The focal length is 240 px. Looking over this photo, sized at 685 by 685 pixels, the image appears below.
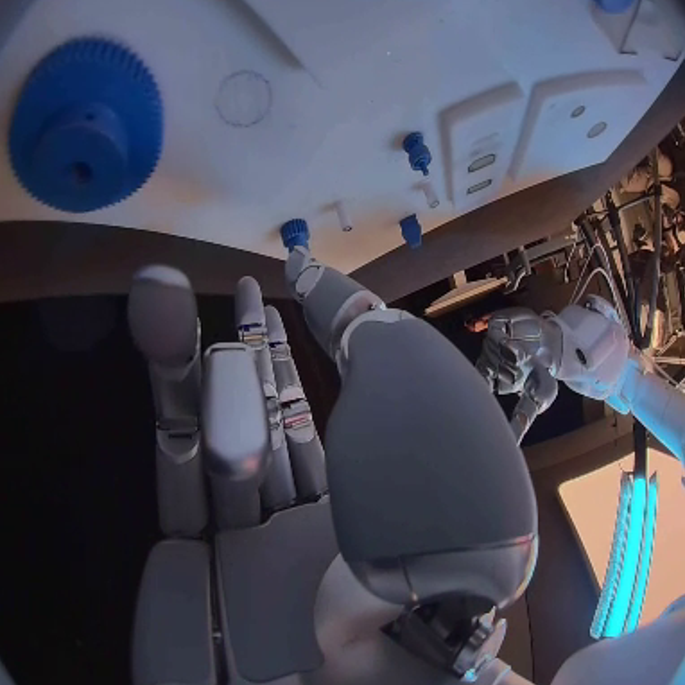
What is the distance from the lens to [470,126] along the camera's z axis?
0.113 meters

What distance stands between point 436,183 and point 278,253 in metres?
0.147

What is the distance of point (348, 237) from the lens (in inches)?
9.17

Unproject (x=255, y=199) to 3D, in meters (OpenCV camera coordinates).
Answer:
(-0.053, -0.071, 0.135)

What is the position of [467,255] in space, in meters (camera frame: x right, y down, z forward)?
(0.263, -0.150, 0.464)

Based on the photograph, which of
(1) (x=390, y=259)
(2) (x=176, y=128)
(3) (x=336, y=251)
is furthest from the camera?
(1) (x=390, y=259)

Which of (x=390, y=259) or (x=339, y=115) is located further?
(x=390, y=259)

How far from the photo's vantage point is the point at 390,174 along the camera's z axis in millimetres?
158

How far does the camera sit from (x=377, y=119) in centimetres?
10.7

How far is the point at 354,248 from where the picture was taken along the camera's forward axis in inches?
10.41

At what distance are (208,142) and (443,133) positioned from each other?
133mm

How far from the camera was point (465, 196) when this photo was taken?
0.200 metres

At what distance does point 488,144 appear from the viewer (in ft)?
0.425

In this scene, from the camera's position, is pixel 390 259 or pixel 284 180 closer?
pixel 284 180

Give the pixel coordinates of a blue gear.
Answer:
(88,122)

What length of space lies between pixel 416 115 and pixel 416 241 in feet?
0.403

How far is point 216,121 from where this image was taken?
3.03 inches

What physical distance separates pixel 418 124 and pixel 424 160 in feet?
0.058
